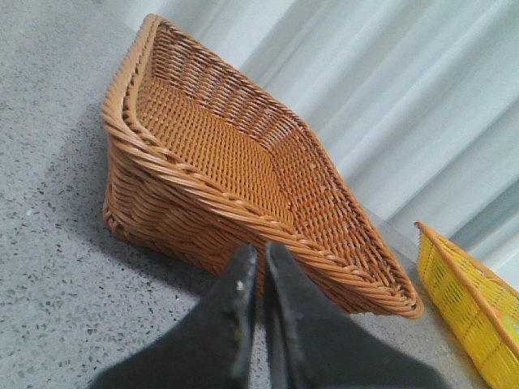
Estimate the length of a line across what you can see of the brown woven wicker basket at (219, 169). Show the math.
Real span ≈ 21.6 cm
Edge pixels: (105, 102), (407, 316)
Span in pixels = √((407 - 105)² + (316 - 102)²) = 370 px
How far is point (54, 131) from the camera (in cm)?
26.4
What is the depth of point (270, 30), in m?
0.642
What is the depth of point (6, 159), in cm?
21.7
